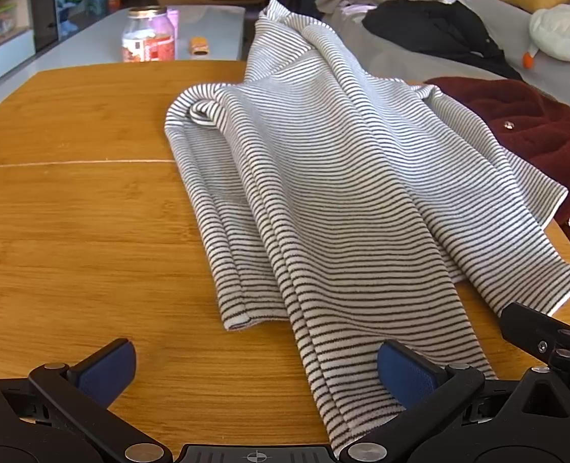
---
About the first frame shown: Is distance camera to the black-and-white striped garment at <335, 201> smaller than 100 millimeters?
No.

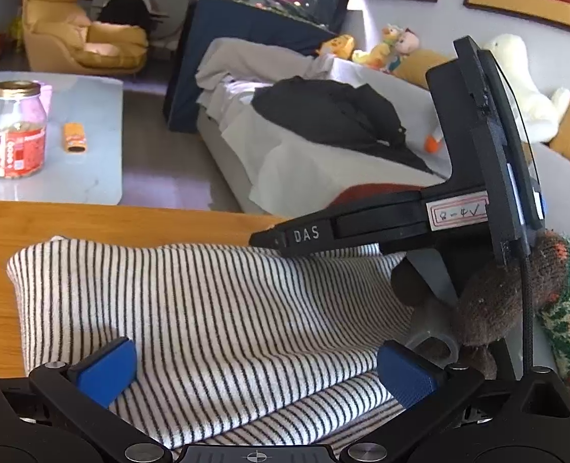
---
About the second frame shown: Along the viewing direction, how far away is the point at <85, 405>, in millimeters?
70 millimeters.

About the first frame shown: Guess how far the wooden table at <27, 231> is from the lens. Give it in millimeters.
202 millimeters.

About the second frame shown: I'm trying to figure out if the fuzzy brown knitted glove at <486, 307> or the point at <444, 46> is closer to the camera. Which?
The fuzzy brown knitted glove at <486, 307>.

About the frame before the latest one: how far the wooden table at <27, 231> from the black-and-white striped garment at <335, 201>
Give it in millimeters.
200 millimeters.

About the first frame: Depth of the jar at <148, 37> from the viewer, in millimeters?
694 millimeters.

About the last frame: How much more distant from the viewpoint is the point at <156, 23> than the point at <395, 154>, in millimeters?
2449 millimeters.

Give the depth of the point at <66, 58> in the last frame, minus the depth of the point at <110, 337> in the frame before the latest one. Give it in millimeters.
1464 millimeters.

